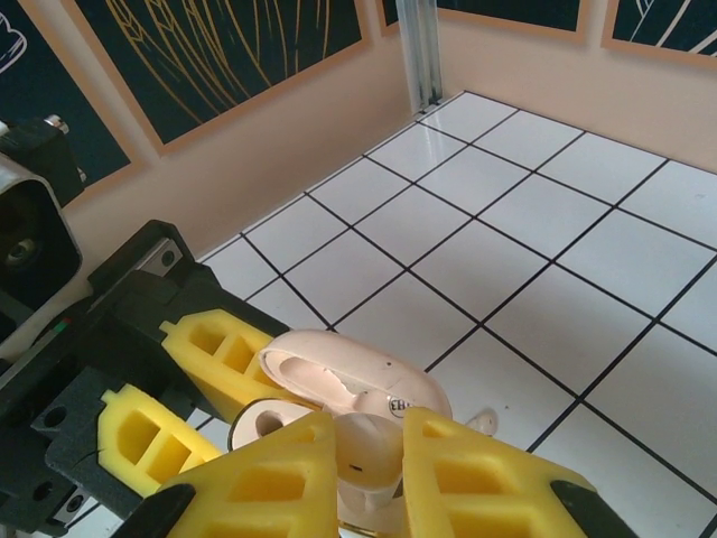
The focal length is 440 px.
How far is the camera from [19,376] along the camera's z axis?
12.4 cm

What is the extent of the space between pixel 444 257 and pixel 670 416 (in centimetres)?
23.2

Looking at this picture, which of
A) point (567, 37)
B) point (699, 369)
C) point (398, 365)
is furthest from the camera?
point (567, 37)

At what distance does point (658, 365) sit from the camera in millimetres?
338

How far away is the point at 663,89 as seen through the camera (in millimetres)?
447

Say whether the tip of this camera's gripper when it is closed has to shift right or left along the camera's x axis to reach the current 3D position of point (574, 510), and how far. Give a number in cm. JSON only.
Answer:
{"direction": "right", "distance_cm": 2.5}

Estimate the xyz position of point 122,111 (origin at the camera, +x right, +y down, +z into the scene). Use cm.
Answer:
(-26.1, -18.0, 48.6)

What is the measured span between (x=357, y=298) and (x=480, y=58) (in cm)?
40.3

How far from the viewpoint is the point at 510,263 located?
0.436 m

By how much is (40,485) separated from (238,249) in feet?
1.376

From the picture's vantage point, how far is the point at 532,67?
0.555 metres

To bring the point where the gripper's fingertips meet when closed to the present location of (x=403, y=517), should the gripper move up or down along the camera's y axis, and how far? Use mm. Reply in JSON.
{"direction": "down", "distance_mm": 24}

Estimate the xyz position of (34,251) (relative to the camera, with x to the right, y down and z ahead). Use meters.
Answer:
(-0.076, -0.005, 0.103)

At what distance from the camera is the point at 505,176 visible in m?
0.522

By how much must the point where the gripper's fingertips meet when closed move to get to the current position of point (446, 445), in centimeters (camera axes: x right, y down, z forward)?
(1.3, -0.6, -2.0)

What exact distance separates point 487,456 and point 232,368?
0.285ft

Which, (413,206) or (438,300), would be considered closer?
(438,300)

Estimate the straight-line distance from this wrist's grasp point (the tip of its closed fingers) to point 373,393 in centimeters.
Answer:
1.9

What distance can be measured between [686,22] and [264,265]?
476mm

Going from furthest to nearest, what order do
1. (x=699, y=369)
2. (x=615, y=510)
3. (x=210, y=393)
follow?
(x=699, y=369) > (x=615, y=510) > (x=210, y=393)

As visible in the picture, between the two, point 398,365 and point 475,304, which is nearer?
point 398,365

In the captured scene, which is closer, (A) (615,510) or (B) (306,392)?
(B) (306,392)

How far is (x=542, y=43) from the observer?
524 mm

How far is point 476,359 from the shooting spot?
377mm

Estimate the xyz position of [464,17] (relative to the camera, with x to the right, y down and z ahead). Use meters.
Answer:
(0.144, -0.347, 0.594)

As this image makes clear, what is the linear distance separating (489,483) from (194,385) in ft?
0.345

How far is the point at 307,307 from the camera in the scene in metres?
0.456
